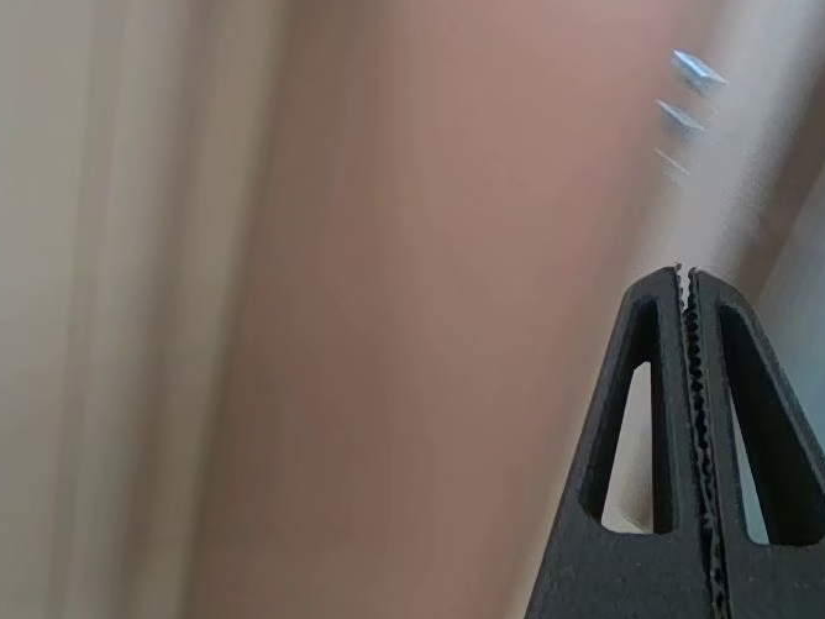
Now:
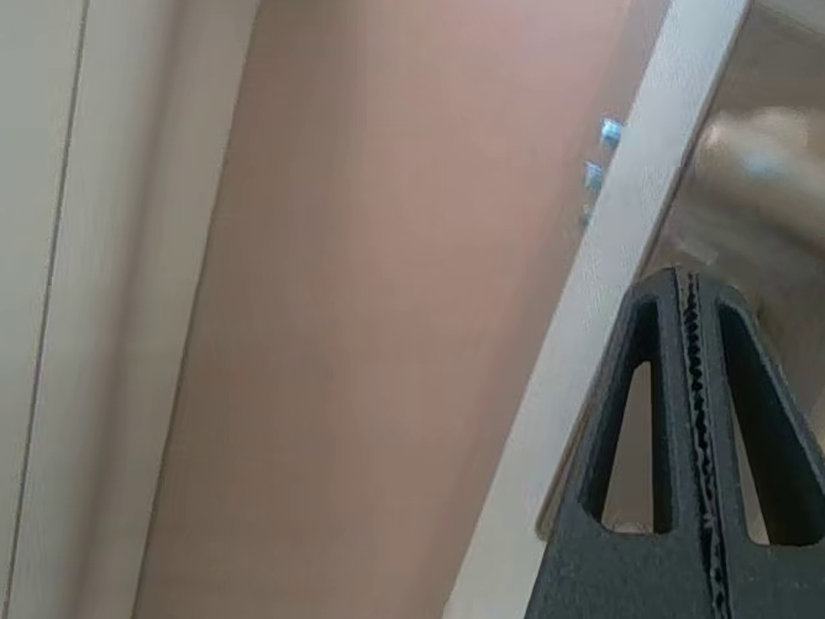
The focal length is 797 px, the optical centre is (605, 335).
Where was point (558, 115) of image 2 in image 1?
[629, 70]
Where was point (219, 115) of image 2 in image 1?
[252, 96]
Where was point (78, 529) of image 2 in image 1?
[120, 536]
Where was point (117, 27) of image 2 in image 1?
[144, 0]
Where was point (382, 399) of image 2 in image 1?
[436, 391]
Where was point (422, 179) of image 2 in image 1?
[475, 151]
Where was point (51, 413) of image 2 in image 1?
[88, 415]
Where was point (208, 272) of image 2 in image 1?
[245, 264]
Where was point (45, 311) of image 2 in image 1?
[78, 309]
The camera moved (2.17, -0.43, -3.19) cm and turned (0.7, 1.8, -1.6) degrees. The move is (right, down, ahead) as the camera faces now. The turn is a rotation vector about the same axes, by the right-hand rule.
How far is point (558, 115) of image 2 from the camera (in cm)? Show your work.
Same point in image 1: (629, 70)
Lens distortion: small
Corrected for the turn = (629, 70) rotated by (-0.7, -1.8, 1.6) degrees = (611, 81)
Disparity in x = 611 - 558 = 53 px
Pixels from centre = 611 - 605 = 6 px
Depth = (focal length * move right - pixels from centre * move ahead) / disparity = (797 * 2.17 - 6 * (-3.19)) / 53 = (1729.49 - (-19.14)) / 53 = 1748.63 / 53 = 33.0 cm
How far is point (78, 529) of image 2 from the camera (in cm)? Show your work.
Same point in image 1: (120, 536)
Lens distortion: small
Corrected for the turn = (120, 536) rotated by (-0.7, -1.8, 1.6) degrees = (78, 536)
Disparity in y = 536 - 529 = 7 px, too small to triangulate
Depth: about 53.0 cm
